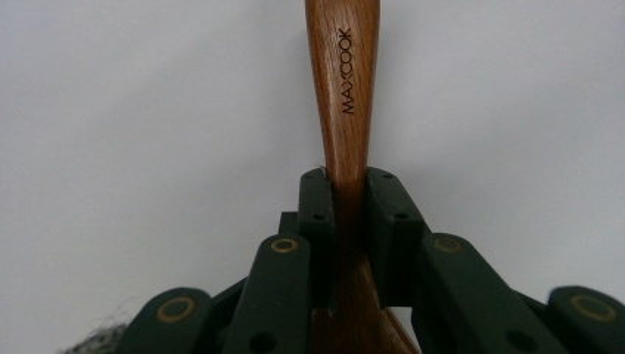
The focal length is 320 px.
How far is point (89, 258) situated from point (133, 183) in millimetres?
34

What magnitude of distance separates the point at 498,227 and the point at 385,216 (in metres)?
0.07

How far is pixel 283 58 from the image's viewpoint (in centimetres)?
12.7

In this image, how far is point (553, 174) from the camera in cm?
12.0

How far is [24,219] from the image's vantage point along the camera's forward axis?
127 millimetres

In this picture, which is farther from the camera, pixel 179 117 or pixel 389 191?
pixel 179 117

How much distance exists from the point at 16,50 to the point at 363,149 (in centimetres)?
14.9

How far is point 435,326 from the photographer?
0.07 metres

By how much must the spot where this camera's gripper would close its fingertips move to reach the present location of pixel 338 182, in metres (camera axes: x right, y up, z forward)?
(-0.003, 0.005, -0.019)

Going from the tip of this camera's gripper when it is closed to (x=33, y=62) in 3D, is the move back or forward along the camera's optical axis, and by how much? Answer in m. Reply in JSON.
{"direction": "forward", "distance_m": 0.018}

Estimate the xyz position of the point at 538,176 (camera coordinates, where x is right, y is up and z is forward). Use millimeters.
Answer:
(86, 0, 120)

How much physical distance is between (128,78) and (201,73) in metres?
0.03

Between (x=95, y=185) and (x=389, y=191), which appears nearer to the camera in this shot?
(x=389, y=191)

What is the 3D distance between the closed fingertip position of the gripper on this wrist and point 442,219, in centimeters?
4.1

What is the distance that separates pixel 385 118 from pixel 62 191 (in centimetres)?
13.1

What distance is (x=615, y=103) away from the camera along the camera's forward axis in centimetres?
12.1

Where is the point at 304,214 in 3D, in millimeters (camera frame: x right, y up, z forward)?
(-2, -9, 79)

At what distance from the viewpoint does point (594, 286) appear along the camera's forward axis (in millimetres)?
117

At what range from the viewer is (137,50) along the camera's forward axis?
0.424 feet

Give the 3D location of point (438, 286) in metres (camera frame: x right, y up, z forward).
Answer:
(0.025, -0.022, 0.062)

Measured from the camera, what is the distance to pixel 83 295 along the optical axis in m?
0.12

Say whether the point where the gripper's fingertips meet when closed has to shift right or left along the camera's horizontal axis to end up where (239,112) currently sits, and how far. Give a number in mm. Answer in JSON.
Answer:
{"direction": "left", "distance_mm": 39}

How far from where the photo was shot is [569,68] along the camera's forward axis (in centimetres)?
12.2
